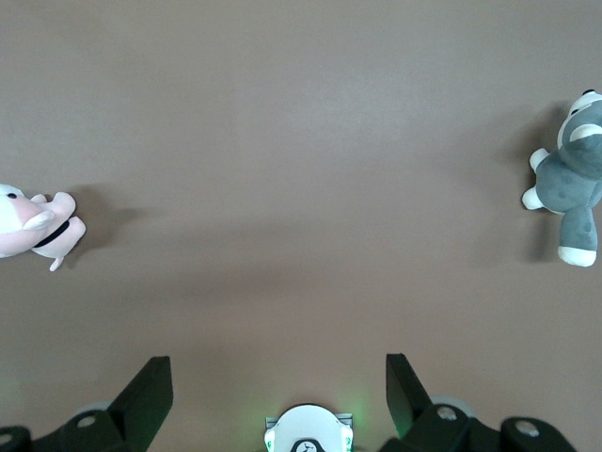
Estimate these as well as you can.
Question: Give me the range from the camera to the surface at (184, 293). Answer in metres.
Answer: approximately 0.726 m

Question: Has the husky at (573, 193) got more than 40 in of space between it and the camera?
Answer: nope

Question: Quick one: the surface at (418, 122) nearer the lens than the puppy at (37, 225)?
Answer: nope

